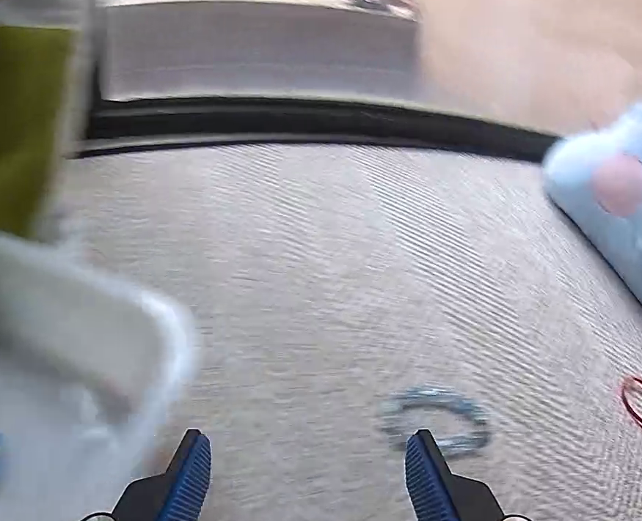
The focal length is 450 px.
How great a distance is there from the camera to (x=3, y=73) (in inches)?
9.15

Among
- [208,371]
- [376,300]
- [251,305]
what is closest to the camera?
[208,371]

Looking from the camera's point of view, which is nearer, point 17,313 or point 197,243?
point 17,313

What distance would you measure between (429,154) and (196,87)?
0.288 metres

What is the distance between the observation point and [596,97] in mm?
638

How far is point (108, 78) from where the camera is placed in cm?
45.5

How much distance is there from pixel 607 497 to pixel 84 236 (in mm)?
446

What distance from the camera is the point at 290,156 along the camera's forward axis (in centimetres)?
47.2

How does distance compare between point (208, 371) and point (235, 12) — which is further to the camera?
point (235, 12)

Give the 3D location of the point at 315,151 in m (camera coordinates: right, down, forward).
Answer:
(-0.005, -0.121, 0.488)

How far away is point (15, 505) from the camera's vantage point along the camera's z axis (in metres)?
0.174

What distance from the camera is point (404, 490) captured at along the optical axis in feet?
0.736

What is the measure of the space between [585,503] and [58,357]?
0.354 metres

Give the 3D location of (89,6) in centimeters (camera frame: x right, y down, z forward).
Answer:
(-17.5, -20.7, 27.9)

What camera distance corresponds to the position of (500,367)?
0.302 meters

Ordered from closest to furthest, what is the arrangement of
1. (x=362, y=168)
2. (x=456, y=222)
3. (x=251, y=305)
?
(x=251, y=305), (x=456, y=222), (x=362, y=168)

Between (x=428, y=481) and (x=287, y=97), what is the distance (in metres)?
0.495

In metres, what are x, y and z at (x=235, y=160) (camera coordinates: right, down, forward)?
(-0.086, -0.104, 0.451)

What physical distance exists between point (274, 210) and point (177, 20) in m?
0.259

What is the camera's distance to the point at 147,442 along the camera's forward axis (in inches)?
6.11

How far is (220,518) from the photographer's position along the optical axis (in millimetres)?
198

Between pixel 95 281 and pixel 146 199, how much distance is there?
0.189m

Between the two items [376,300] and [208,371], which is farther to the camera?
[376,300]
